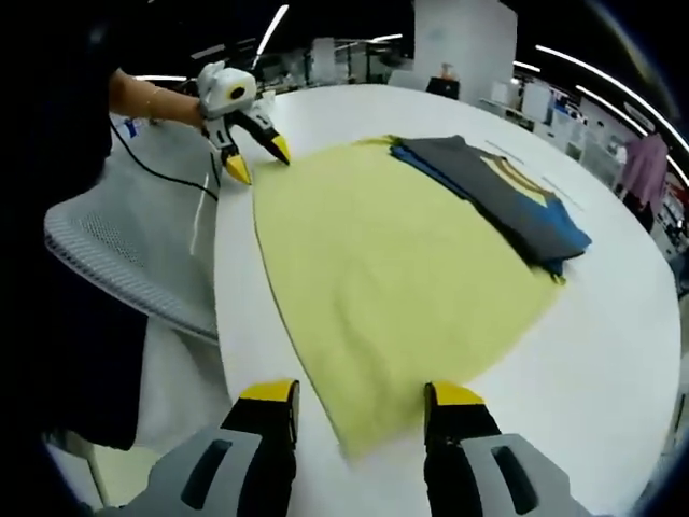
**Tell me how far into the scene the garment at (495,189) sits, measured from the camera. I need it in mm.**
About 248 mm.

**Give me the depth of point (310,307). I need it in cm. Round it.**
Point (310,307) sits about 15 cm away.

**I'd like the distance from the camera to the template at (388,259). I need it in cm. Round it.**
It's 18 cm away.

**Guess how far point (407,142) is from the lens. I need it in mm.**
Around 324 mm.

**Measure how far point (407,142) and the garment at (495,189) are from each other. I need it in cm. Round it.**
The distance is about 16 cm.

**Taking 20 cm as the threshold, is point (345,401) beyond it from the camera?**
No

